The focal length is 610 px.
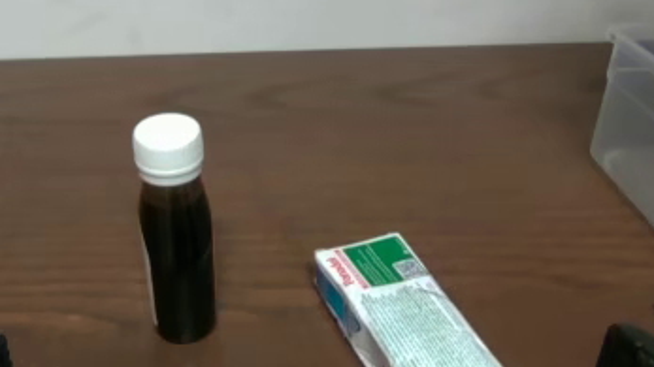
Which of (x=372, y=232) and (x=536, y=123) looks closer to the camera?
(x=372, y=232)

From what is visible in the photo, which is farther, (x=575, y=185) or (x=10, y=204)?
(x=575, y=185)

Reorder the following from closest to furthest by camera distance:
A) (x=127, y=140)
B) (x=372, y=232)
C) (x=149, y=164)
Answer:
(x=149, y=164) → (x=372, y=232) → (x=127, y=140)

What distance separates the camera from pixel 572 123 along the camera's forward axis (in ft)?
1.688

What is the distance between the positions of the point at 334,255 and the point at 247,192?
0.112 m

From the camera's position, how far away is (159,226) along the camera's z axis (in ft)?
0.874

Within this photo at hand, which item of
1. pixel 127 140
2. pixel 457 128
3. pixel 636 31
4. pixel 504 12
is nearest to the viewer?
pixel 636 31

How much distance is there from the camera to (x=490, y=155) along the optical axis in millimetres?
467

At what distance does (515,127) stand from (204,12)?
0.995ft

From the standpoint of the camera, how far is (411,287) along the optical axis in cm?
30.7

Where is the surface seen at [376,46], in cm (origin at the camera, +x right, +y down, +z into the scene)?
(4.9, -14.1, 62.4)

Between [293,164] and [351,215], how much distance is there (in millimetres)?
69

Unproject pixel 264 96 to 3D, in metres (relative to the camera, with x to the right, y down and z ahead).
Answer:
(-0.055, -0.076, 0.528)

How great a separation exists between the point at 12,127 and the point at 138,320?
24.5 cm

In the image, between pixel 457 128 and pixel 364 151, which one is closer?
pixel 364 151

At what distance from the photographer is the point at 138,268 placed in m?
0.351

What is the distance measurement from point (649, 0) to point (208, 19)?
1.497 ft

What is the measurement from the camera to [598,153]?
1.500 ft

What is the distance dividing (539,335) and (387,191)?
0.460ft

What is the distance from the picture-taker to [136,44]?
582 millimetres

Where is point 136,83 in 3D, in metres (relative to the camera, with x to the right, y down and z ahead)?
(-0.172, -0.090, 0.539)

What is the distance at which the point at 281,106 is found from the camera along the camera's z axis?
51.7 centimetres

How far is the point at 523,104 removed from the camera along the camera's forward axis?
0.539 m
